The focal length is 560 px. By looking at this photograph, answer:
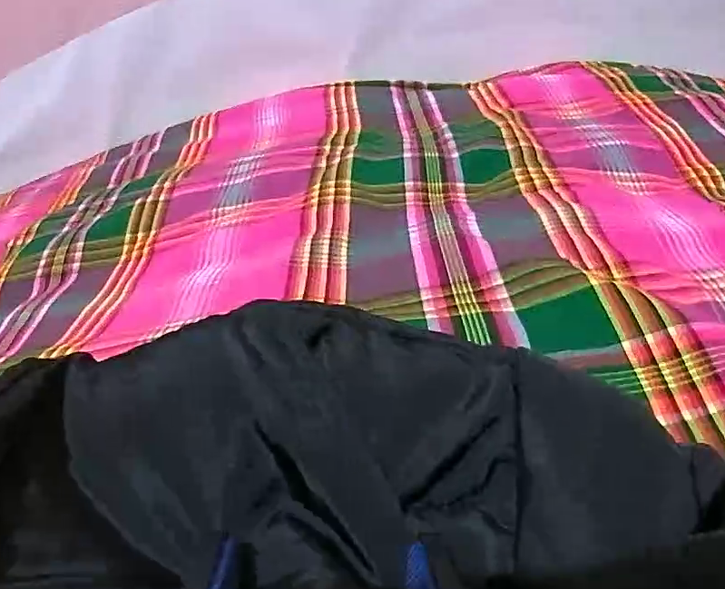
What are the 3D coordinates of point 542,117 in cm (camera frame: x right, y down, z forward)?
(14.6, -15.0, 42.9)

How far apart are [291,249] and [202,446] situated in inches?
7.26

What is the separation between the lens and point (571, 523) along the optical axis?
0.384 ft

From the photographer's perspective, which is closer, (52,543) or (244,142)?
(52,543)

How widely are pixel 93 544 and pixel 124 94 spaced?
578mm

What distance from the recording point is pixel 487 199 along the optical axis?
326 mm

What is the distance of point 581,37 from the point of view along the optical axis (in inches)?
20.31

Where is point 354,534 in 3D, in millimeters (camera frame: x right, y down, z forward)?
(-1, 55, 121)

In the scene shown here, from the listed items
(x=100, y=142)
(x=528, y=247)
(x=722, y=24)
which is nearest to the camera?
(x=528, y=247)

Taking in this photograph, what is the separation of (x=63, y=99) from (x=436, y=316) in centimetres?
57.1

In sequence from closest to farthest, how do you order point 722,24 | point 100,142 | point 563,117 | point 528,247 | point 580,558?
1. point 580,558
2. point 528,247
3. point 563,117
4. point 722,24
5. point 100,142

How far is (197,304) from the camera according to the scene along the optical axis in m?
0.283

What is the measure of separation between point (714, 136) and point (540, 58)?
0.219 meters

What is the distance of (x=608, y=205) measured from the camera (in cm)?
30.2

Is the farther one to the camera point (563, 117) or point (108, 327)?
point (563, 117)

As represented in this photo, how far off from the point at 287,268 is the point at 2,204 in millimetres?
478

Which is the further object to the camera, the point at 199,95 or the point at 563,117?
the point at 199,95

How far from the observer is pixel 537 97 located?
462 millimetres

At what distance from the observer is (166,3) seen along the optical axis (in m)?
0.522

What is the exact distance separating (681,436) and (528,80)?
1.386ft

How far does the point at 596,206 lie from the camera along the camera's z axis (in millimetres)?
301

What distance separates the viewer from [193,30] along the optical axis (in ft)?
1.771

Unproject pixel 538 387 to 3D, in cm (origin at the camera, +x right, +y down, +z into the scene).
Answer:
(4.8, 2.4, 14.5)
